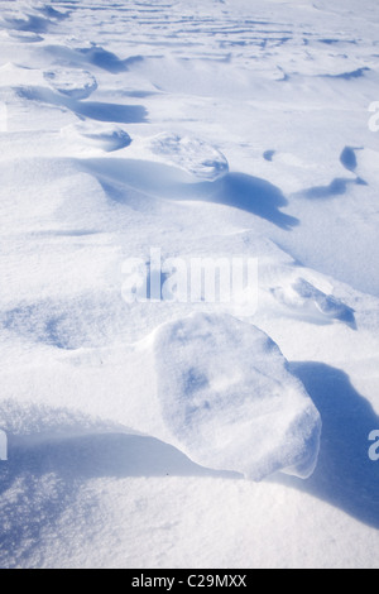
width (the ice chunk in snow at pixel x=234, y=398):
8.2 inches.
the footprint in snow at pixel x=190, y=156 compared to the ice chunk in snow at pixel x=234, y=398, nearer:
The ice chunk in snow.
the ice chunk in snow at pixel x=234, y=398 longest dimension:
12.4 inches.
